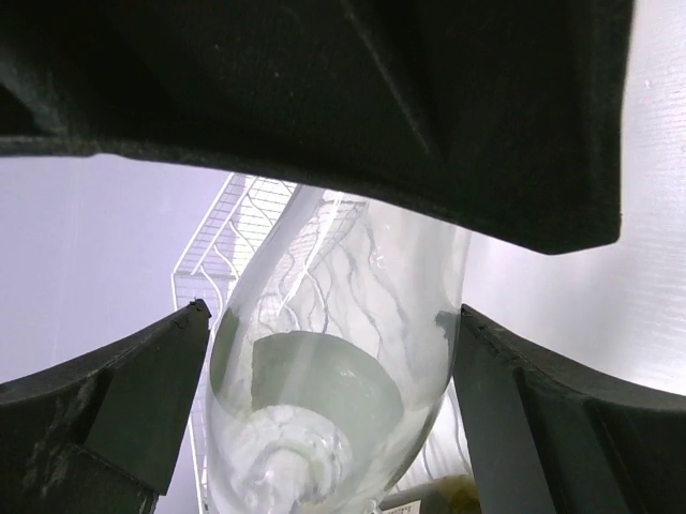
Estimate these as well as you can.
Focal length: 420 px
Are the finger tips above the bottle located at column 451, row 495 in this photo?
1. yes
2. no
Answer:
1
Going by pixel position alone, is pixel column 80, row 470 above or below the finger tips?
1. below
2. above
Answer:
1
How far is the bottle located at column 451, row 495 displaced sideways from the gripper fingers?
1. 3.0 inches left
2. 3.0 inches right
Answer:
2
